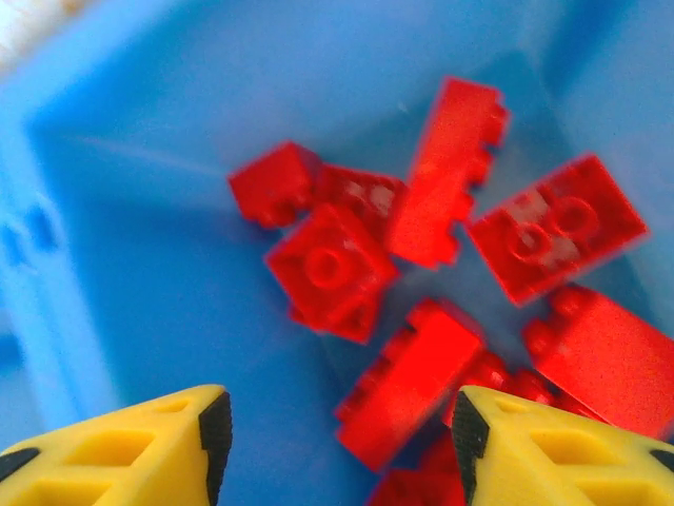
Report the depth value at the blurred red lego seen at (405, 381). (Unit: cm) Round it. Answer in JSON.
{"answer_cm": 14}
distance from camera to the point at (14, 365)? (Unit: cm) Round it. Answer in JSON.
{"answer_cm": 20}
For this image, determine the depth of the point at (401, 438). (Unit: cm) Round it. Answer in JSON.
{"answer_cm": 14}
